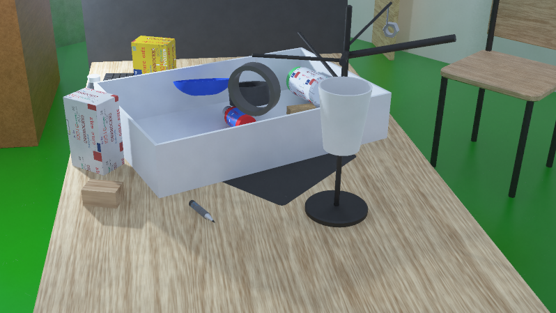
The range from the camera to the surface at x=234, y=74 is 1.2 meters.
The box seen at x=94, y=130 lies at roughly 1.4 meters from the camera.
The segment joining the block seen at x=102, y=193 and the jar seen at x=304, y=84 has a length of 0.6 meters.
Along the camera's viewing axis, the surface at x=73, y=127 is 1.4 meters out.
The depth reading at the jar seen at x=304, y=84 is 1.7 meters.
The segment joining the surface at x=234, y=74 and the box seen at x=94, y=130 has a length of 0.4 meters.
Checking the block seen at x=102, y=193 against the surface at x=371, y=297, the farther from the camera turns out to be the block seen at x=102, y=193.
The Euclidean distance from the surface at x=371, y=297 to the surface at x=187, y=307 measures 0.3 meters.
